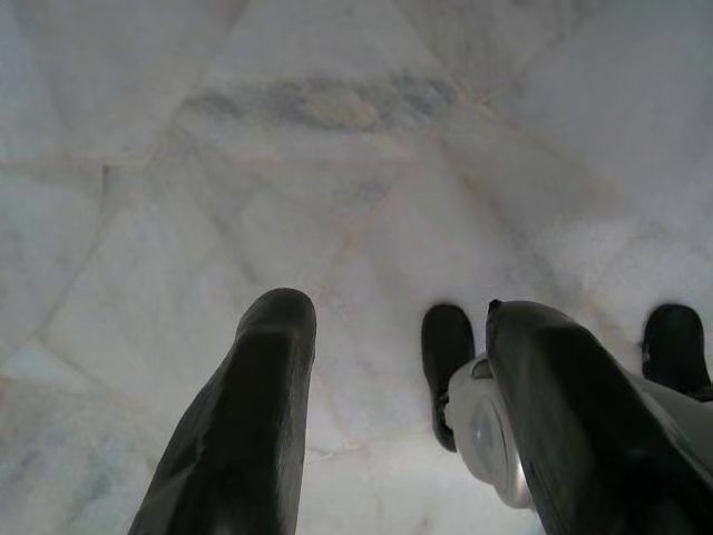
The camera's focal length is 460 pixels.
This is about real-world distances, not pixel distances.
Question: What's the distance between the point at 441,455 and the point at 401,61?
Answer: 0.560 metres

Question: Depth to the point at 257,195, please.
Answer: 0.657 metres

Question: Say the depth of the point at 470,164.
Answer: 0.637 metres

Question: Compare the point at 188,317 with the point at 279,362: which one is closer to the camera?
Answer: The point at 279,362

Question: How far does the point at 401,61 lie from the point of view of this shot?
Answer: 0.644 metres

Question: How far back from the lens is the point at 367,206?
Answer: 0.646 metres

